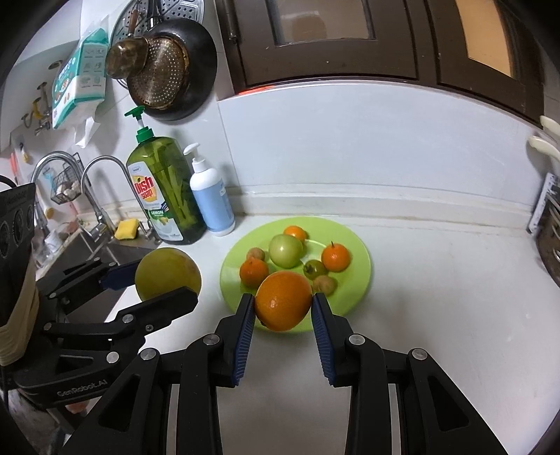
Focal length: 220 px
### The green tomato at 285,250: more than 40 centimetres from the lens or not?
1) No
2) Yes
1) No

### Is the tall green bottle at 166,189 more distant from the camera than 16 centimetres?
1) Yes
2) No
1) Yes

### Which lies at a shorter distance from the camera: the spot at 293,277 or the spot at 203,108?
1) the spot at 293,277
2) the spot at 203,108
1) the spot at 293,277

### Let me know the depth of the lime-green plate at 357,277.
1) 27.4 centimetres
2) 15.4 centimetres
1) 27.4 centimetres

### How far is the green tomato at 285,250 to the orange at 282,306?
1) 9.2 centimetres
2) 19.2 centimetres
2) 19.2 centimetres

### How far off is the orange at 282,306 from whoever took this picture?
1) 5.7 centimetres
2) 10.7 centimetres
3) 38.0 centimetres
4) 20.2 centimetres
2) 10.7 centimetres

### What's the distance to the white pump bottle at 210,200 from the camera position?
1) 9.1 centimetres
2) 18.2 centimetres
3) 36.3 centimetres
4) 4.6 centimetres
3) 36.3 centimetres

